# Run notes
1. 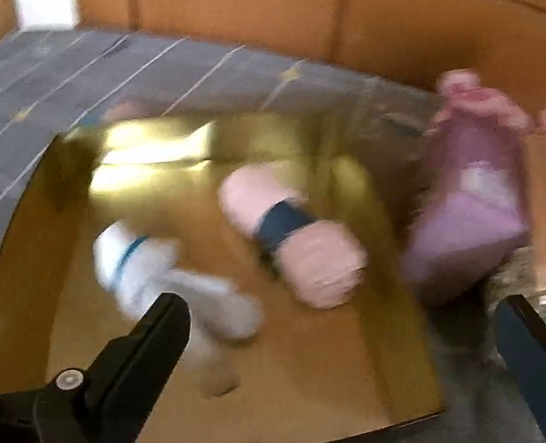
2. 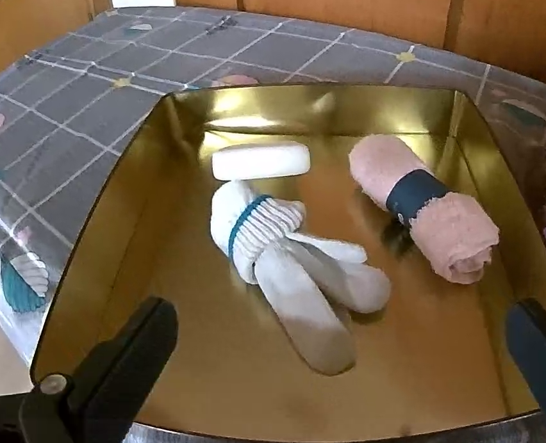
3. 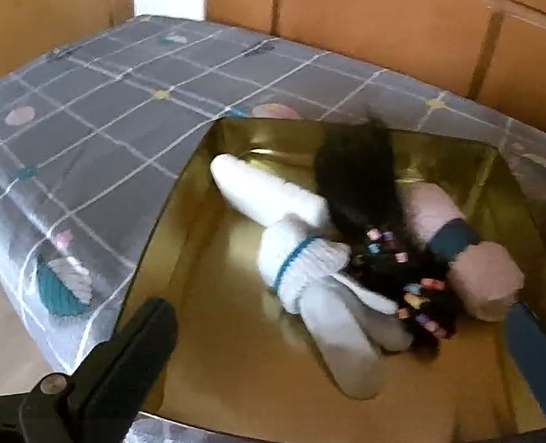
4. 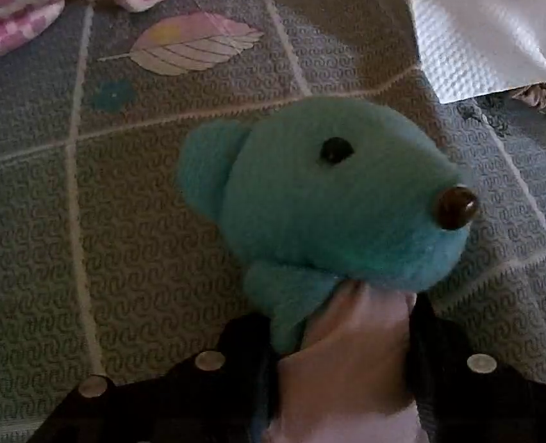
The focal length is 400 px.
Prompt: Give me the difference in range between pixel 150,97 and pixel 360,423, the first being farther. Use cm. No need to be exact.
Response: Roughly 8 cm.

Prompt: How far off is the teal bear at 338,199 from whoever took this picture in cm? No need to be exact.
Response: Roughly 8 cm.

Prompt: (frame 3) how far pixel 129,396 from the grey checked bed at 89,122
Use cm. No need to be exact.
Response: Roughly 44 cm.

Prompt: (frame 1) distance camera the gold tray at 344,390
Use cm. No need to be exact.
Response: Roughly 23 cm.

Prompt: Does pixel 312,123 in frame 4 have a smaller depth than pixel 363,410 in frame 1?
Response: Yep.

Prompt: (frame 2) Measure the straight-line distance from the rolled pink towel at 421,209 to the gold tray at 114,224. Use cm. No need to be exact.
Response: Roughly 21 cm.

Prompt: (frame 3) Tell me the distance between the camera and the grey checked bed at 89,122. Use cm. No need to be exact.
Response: Roughly 44 cm.

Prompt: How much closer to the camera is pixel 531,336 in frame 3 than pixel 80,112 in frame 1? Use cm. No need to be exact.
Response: 35 cm.

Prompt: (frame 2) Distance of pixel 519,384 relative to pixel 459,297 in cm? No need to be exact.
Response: Roughly 7 cm.

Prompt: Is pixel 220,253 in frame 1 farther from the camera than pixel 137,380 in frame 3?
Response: Yep.

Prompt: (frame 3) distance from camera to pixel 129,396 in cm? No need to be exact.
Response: Roughly 8 cm.

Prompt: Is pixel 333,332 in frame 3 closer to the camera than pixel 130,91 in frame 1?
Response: Yep.

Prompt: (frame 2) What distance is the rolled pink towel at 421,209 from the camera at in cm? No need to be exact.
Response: Roughly 23 cm.

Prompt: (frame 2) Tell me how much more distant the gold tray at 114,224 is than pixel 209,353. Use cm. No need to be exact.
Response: Roughly 4 cm.

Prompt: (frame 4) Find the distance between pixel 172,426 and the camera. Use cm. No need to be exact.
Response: Roughly 7 cm.

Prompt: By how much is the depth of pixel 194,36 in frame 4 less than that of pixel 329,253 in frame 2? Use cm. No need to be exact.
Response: 3 cm.

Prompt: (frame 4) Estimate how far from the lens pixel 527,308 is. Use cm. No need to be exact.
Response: Roughly 13 cm.

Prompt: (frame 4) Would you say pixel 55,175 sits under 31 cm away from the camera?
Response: Yep.

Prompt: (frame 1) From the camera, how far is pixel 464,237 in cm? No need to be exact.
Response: Roughly 22 cm.

